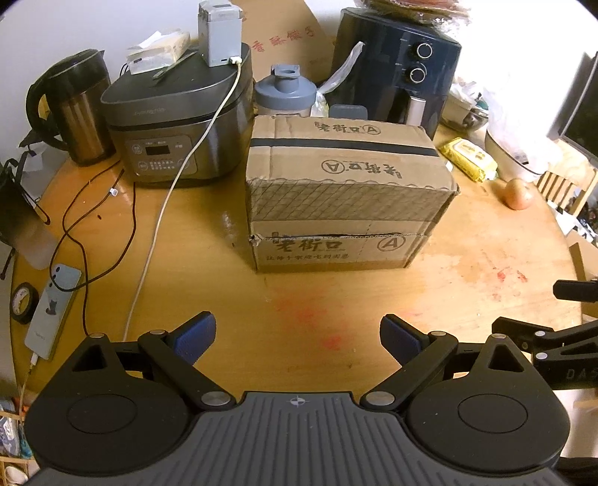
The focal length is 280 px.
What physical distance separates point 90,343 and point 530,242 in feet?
2.338

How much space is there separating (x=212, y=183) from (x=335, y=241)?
270 mm

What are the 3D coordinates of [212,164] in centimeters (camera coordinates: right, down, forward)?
(-13.1, -13.6, 40.8)

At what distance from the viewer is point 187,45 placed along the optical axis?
0.383 m

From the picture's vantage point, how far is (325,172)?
0.258 metres

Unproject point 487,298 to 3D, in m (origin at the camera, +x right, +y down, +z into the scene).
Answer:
(0.319, 0.080, 0.377)

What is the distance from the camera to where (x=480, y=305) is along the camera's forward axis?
0.369m

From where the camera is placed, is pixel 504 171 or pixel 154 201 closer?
pixel 154 201

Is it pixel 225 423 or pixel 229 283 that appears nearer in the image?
pixel 225 423

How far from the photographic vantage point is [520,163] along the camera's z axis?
0.485 m

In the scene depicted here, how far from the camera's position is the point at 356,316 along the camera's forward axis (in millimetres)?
355

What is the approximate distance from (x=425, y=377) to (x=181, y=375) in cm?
6.6

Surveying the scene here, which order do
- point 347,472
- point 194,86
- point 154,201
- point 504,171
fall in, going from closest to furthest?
point 347,472 → point 194,86 → point 154,201 → point 504,171

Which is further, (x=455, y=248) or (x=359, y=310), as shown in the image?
(x=455, y=248)

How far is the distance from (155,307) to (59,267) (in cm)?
21.8

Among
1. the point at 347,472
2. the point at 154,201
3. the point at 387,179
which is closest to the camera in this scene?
the point at 347,472

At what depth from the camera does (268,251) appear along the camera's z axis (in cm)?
33.9

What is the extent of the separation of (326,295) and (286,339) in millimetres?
81

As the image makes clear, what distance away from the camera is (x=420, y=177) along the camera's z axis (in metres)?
0.268

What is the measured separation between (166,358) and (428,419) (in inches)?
2.86

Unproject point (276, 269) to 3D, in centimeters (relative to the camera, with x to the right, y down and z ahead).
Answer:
(-2.7, 2.6, 37.5)

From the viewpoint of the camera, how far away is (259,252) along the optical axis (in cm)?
34.0

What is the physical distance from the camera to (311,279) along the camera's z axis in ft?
1.251
